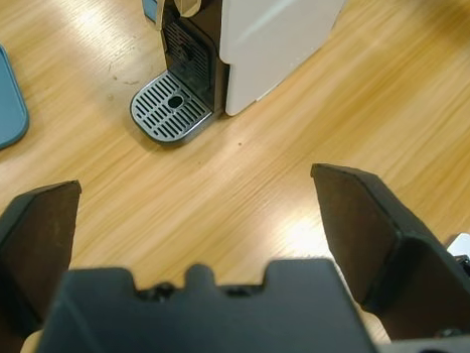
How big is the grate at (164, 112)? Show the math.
True size ≈ 7.5 cm
Endpoints: (145, 132), (189, 89)
Apparent size = √((189 - 145)² + (132 - 89)²) = 62 px
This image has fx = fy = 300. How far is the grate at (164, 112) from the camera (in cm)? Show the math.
Distance from the camera = focal length · true size / apparent size = 300 · 7.5 / 62 = 36.3 cm
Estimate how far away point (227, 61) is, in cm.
27.0
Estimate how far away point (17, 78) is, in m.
0.400
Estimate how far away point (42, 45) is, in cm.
41.4
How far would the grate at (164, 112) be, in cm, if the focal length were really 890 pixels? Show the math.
Distance from the camera = focal length · true size / apparent size = 890 · 7.5 / 62 = 107.7 cm
